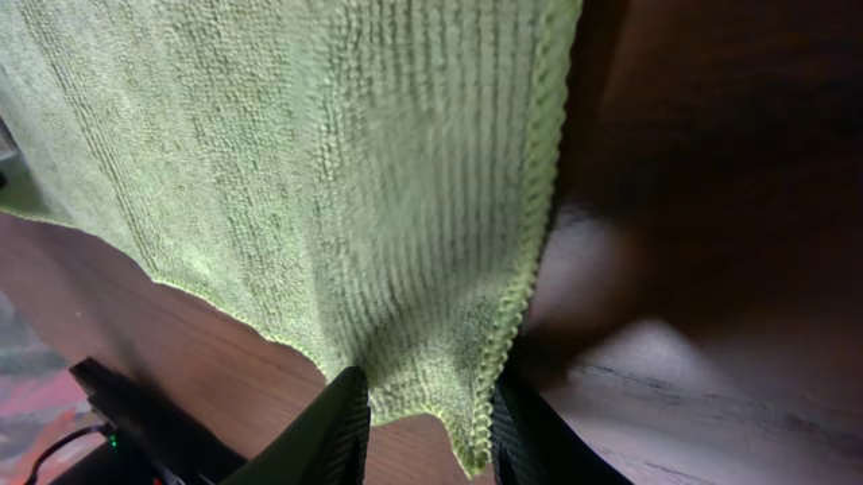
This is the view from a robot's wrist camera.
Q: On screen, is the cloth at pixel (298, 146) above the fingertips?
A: Yep
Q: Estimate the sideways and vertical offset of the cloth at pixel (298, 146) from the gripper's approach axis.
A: Left by 2.6 centimeters; up by 5.2 centimeters
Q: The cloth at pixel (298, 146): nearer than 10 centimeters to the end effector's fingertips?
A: Yep
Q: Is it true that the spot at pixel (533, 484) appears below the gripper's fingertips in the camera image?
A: Yep
